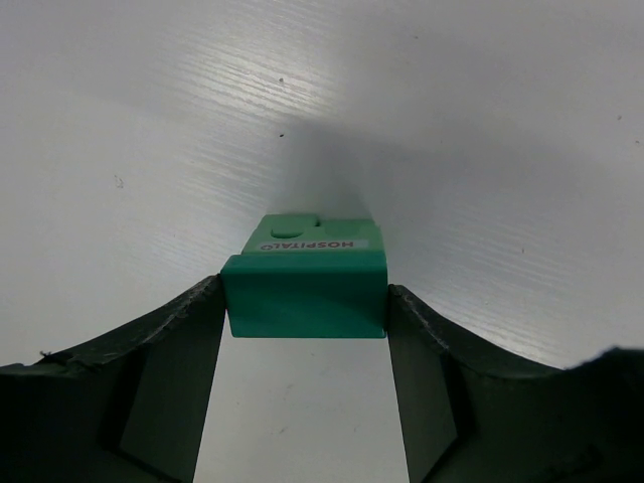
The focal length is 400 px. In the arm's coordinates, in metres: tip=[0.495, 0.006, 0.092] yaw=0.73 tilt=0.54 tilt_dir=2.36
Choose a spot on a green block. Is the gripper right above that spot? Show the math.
Green block: pixel (305, 294)
Where the gripper would land: (305, 289)
Gap right in the image: about 0.000 m
Gap up in the image: about 0.001 m
Image right, in the arm's axes = (cos(yaw), sin(yaw)) = (cos(0.73), sin(0.73)) = (0.745, 0.667)
Image up, in the arm's axes = (-sin(yaw), cos(yaw)) = (-0.667, 0.745)
Move = gap right * image right + gap up * image up = 0.000 * (0.745, 0.667) + 0.001 * (-0.667, 0.745) = (-0.001, 0.001) m
New position = tip + move = (0.495, 0.006) + (-0.001, 0.001) = (0.494, 0.007) m
Distance to move = sqrt((-0.001)^2 + 0.001^2) = 0.001 m
Lined up (within 0.02 m)? 0.001 < 0.02, so yes
